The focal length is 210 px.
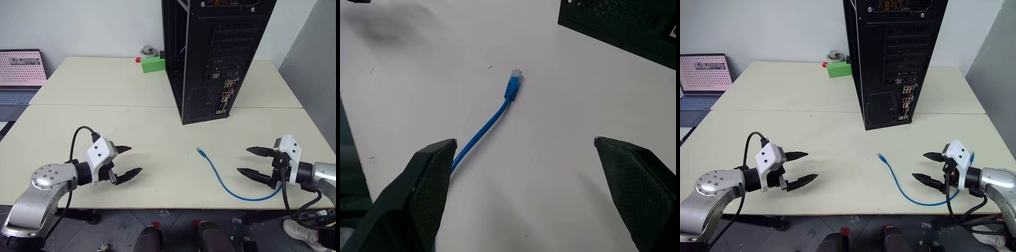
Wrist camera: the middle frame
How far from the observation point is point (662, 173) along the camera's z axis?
6.5 cm

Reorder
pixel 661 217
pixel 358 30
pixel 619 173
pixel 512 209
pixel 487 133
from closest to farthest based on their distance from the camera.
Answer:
pixel 661 217
pixel 619 173
pixel 512 209
pixel 487 133
pixel 358 30

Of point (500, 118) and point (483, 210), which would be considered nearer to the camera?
point (483, 210)

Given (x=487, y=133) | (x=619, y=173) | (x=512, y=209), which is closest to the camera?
(x=619, y=173)

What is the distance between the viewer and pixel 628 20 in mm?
233

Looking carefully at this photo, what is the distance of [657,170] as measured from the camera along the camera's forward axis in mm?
66

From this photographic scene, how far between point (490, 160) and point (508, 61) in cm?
13.4

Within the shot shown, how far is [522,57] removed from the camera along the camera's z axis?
257 mm

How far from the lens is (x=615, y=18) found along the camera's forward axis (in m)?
0.241

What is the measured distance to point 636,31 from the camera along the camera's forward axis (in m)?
0.235

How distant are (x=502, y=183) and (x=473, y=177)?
0.079 ft

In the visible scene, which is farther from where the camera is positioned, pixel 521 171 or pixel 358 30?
pixel 358 30

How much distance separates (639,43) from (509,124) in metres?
0.186

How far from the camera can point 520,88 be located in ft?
0.742

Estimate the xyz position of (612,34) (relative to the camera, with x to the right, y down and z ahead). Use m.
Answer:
(0.133, -0.114, 0.255)

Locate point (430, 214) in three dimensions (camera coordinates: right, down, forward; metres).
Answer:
(-0.025, 0.030, 0.069)

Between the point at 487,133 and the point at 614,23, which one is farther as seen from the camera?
the point at 614,23

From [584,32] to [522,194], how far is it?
0.236 meters

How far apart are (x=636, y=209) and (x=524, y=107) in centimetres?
15.0

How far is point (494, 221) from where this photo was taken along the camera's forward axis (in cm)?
14.0

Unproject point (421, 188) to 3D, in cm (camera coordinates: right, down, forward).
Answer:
(-2.6, 1.9, 6.2)

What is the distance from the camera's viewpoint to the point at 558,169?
0.163m

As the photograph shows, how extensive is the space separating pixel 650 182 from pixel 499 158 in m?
0.122
